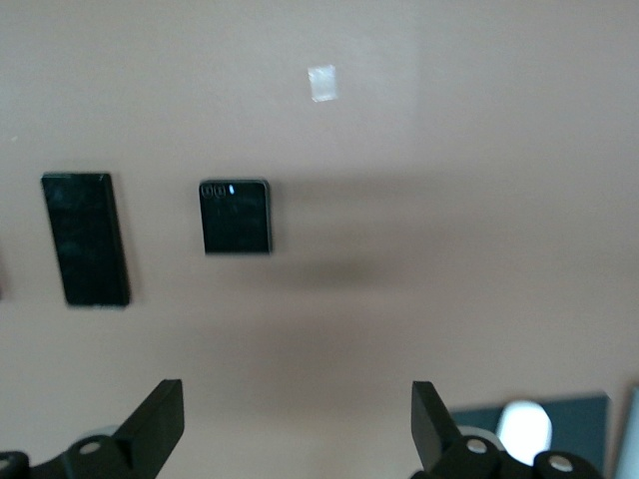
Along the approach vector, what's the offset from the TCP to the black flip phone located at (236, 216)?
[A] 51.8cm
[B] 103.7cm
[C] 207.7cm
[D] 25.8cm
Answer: [D]
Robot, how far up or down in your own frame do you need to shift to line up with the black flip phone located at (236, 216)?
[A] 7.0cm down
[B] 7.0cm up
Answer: [B]
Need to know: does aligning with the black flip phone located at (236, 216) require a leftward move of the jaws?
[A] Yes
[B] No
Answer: [A]
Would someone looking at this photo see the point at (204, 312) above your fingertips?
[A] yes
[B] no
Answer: [A]
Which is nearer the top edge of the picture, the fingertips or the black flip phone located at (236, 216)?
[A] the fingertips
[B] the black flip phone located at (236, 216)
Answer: [B]
